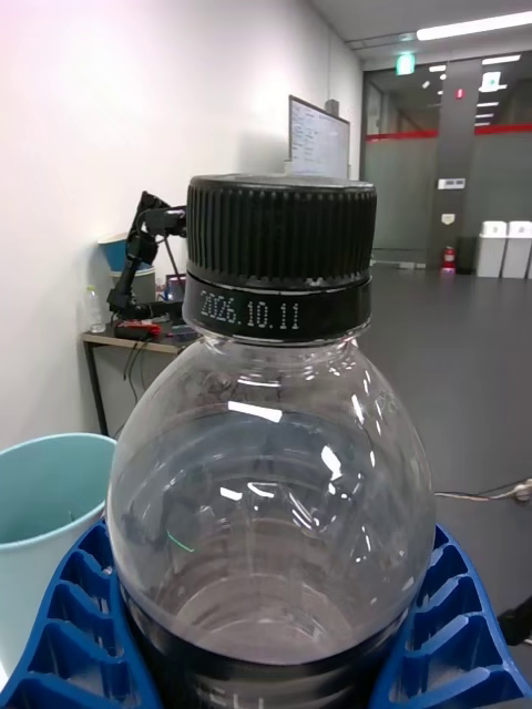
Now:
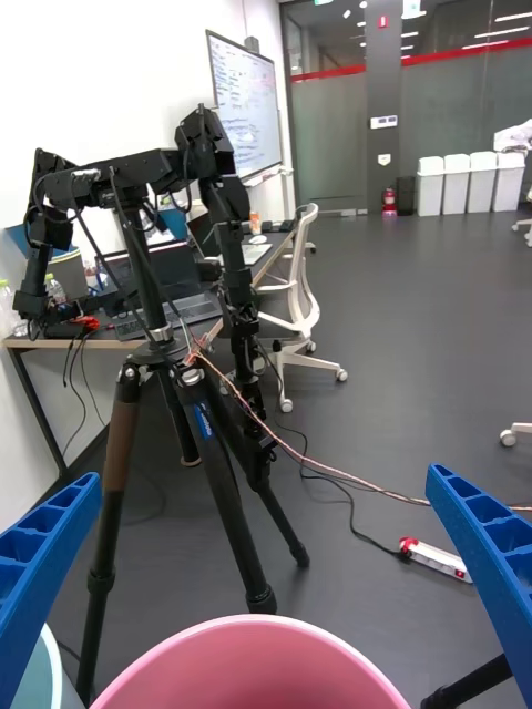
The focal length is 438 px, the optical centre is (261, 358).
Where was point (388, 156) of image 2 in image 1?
[452, 216]
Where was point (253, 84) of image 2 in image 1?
[327, 142]
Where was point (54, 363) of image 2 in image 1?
[117, 361]
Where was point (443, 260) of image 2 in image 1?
[493, 321]
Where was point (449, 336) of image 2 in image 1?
[484, 391]
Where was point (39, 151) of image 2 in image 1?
[144, 192]
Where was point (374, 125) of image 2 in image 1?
[441, 186]
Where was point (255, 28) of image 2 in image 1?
[337, 92]
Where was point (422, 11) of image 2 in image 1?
[502, 85]
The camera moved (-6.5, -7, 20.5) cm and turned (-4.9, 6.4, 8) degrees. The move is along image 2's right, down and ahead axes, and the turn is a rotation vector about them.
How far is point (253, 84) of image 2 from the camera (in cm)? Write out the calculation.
Match in image 1: (327, 142)
Lens distortion: small
Corrected for the turn = (327, 142) rotated by (4.9, -6.4, -8) degrees = (245, 91)
Shift in x = 245 - 253 = -8 px, too small to triangulate
Depth ≈ 336.7 cm
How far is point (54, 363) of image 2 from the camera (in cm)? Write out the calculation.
Match in image 1: (117, 361)
Lens distortion: small
Corrected for the turn = (117, 361) rotated by (4.9, -6.4, -8) degrees = (60, 347)
Shift in y = 347 - 363 = -16 px
Pixels from centre = 347 - 358 = -11 px
Depth = (focal length · move down - pixels from centre · move ahead) / shift = (438 · (-7) - (-11) · 20.5) / (-16) = (-3066 - (-225.5)) / (-16) = -2840.5 / (-16) = 177.5 cm
